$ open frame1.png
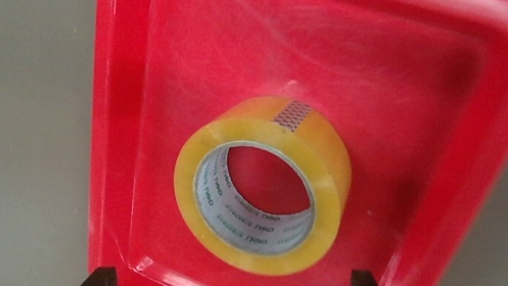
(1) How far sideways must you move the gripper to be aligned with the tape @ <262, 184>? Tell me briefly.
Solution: Should be 11 mm right.
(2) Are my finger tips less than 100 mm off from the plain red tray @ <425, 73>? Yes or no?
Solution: No.
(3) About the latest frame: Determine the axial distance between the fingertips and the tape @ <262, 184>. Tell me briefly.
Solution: Estimated 140 mm.
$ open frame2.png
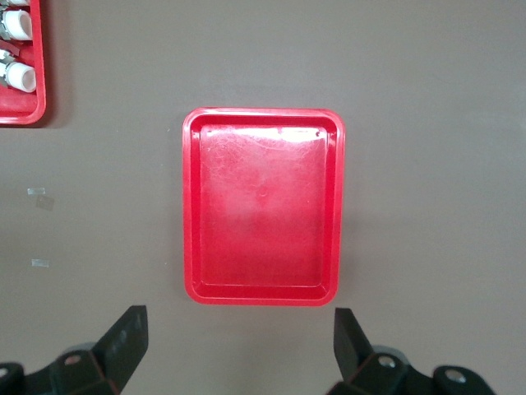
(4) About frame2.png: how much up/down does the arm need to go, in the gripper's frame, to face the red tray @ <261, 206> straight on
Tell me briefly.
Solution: Approximately 1 mm up.
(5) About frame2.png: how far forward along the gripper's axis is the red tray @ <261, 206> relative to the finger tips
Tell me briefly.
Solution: The red tray @ <261, 206>: 396 mm.
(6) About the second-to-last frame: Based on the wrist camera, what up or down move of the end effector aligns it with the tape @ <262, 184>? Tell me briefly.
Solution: 6 mm up.
